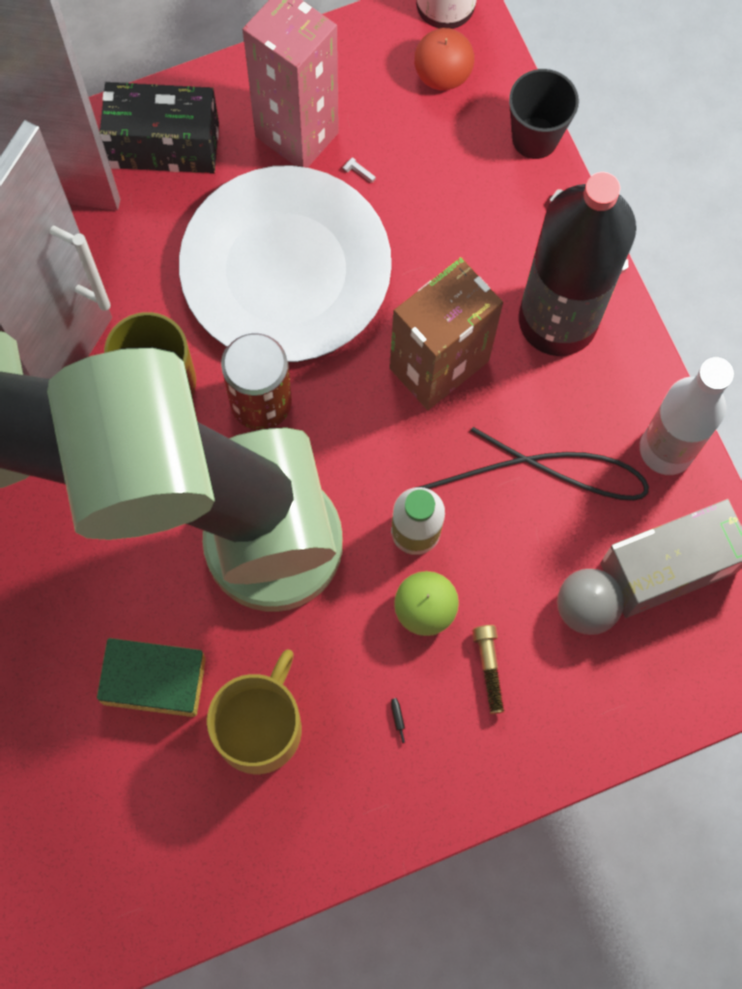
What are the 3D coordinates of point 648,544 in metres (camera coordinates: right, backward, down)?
(0.276, -1.559, 0.049)

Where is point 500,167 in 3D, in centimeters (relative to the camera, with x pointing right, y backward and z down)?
(14.5, -175.5, -36.6)

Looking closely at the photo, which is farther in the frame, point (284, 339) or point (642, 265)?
point (642, 265)

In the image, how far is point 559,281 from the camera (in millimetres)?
1518

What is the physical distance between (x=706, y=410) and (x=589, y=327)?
18.8 centimetres

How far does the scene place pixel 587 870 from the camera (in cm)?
217.4

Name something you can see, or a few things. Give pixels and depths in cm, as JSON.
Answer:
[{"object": "bolt", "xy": [490, 665], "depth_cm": 158.3}, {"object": "can", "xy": [257, 381], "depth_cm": 155.4}]

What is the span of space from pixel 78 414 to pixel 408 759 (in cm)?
57.0

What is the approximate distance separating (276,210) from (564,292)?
1.221ft

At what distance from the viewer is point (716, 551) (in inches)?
61.35

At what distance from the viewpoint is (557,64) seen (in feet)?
8.245

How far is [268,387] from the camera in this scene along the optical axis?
1.553 metres

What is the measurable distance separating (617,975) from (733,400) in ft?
2.806

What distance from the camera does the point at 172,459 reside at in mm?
1179

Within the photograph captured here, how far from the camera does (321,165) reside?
5.750 ft

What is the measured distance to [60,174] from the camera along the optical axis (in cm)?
166.4

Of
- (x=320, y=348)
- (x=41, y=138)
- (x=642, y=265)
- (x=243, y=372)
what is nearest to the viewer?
(x=41, y=138)

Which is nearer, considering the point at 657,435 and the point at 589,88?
the point at 657,435
